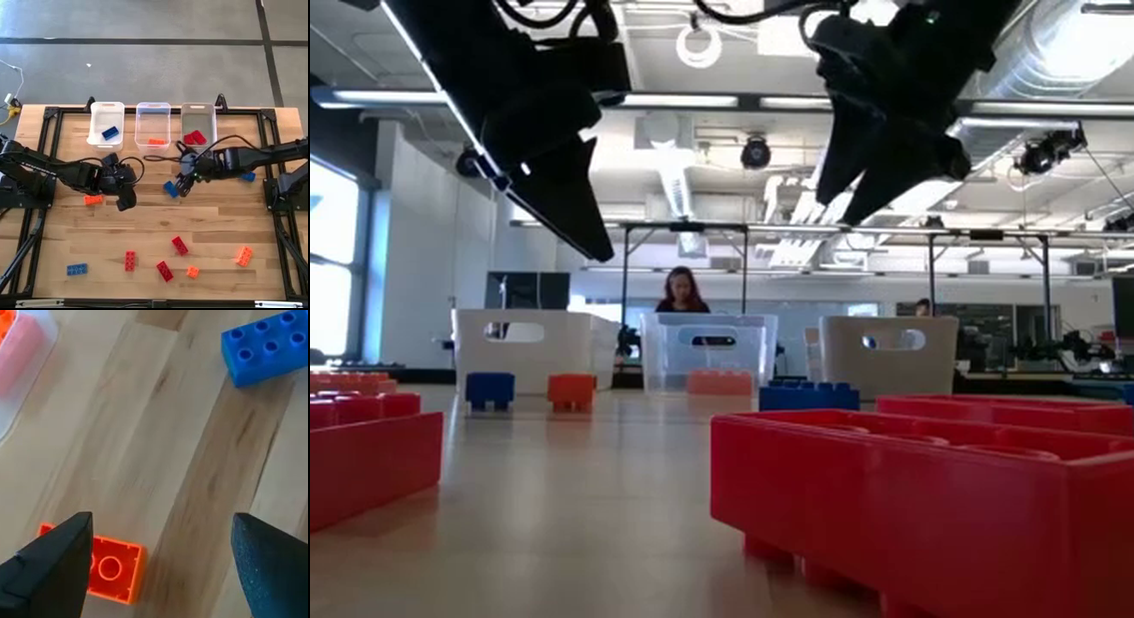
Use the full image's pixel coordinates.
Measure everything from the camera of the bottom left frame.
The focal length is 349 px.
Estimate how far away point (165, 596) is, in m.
0.20
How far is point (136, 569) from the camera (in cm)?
19.1
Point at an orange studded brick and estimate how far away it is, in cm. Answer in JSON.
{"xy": [111, 569], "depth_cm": 19.5}
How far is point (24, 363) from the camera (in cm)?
25.5
